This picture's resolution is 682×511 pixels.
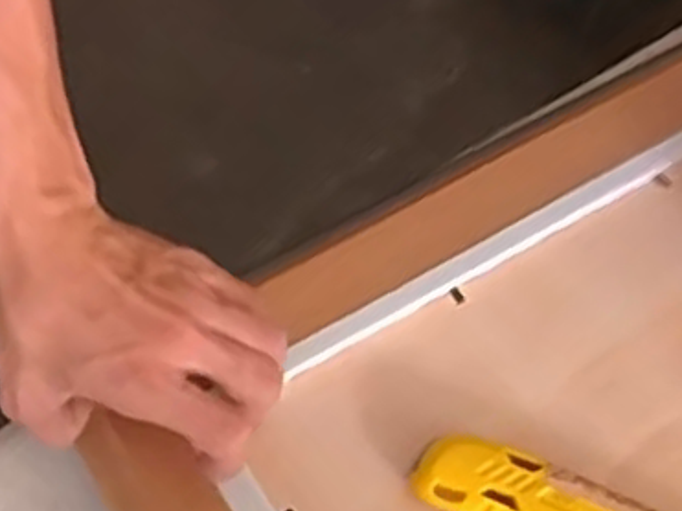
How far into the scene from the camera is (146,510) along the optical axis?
0.453 meters

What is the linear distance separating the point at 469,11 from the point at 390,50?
0.468ft

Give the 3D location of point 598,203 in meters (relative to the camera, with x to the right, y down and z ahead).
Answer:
(0.121, -0.026, 0.545)

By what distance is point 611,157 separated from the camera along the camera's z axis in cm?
55.0

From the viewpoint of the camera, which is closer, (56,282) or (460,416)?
(56,282)

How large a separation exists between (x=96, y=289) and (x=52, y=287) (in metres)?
0.017

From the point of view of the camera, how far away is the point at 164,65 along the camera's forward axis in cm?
150.2

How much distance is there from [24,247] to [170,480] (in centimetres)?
12.1

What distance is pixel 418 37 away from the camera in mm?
1553

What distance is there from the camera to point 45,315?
0.410 metres

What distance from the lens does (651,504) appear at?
0.479 metres

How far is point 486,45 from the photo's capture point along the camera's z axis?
5.070 feet

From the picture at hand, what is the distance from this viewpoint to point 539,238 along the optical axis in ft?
1.774

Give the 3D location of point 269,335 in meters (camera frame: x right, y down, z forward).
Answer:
(-0.030, 0.033, 0.447)

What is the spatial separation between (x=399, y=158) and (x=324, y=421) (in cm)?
97.8

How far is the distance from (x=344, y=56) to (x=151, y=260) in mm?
1143

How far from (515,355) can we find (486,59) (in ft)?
3.492

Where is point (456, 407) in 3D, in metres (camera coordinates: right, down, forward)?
(0.049, 0.067, 0.496)

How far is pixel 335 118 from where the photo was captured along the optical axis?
1.473 metres
